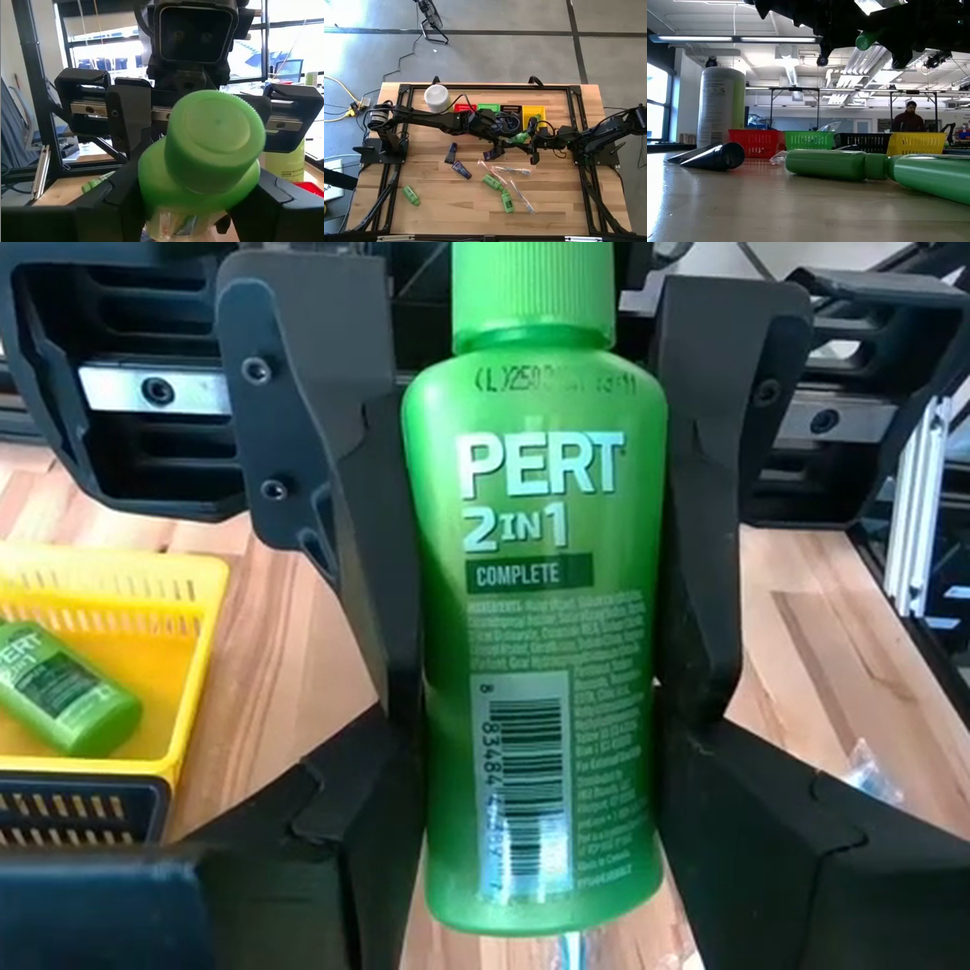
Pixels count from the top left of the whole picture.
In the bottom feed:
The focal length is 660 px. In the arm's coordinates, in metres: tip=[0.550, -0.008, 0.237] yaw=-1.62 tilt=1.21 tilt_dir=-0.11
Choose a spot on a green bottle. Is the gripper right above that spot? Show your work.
Green bottle: pixel (39, 679)
Going straight down, the gripper lands at: (537, 726)
Gap right in the picture: about -0.187 m
Gap up in the picture: about 0.132 m
Picture right, in the arm's axes = (cos(yaw), sin(yaw)) = (cos(-1.62), sin(-1.62)) = (-0.049, -0.999)
Picture up, in the arm's axes = (-sin(yaw), cos(yaw)) = (0.999, -0.049)
Move = gap right * picture right + gap up * picture up = -0.187 * (-0.049, -0.999) + 0.132 * (0.999, -0.049) = (0.141, 0.180) m
Target = tip + move = (0.550, -0.008) + (0.141, 0.180) = (0.691, 0.172) m
Length of the move = sqrt(0.141^2 + 0.180^2) = 0.229 m
Lined up (within 0.02 m)? 0.229 >= 0.02, so no
